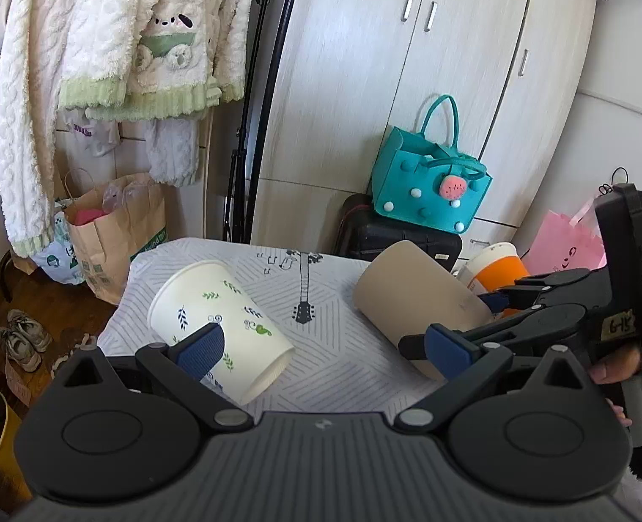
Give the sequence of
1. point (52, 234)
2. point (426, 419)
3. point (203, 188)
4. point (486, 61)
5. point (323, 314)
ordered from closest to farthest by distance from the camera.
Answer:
point (426, 419)
point (323, 314)
point (52, 234)
point (486, 61)
point (203, 188)

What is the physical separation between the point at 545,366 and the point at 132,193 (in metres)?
0.936

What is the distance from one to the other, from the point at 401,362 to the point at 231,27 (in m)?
0.780

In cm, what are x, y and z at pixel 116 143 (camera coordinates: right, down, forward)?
(-71.5, -40.7, 87.9)

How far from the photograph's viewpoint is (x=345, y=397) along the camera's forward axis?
21.5cm

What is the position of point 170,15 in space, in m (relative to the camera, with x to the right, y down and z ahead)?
(-0.251, -0.404, 0.356)

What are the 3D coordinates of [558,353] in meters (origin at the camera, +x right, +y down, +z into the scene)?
(0.075, 0.030, 0.076)

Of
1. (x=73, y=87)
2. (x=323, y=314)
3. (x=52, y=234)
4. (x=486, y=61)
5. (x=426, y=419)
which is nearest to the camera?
(x=426, y=419)

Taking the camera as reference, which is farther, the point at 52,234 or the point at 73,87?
the point at 52,234

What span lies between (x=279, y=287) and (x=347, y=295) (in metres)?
0.065

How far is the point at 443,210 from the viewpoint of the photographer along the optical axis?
31.54 inches

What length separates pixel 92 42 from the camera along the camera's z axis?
27.1cm

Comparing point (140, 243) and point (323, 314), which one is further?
point (140, 243)

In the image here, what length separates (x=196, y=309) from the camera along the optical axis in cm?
17.5

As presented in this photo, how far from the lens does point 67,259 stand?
2.475ft

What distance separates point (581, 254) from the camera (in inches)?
28.67

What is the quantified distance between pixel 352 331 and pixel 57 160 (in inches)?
51.94

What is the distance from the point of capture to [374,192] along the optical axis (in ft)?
2.725

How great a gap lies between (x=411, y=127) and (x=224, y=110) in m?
0.623

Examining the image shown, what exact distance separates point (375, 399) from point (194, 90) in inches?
22.05

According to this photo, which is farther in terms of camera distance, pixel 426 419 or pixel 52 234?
pixel 52 234

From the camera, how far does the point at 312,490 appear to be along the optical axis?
0.042m

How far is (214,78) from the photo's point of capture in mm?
516
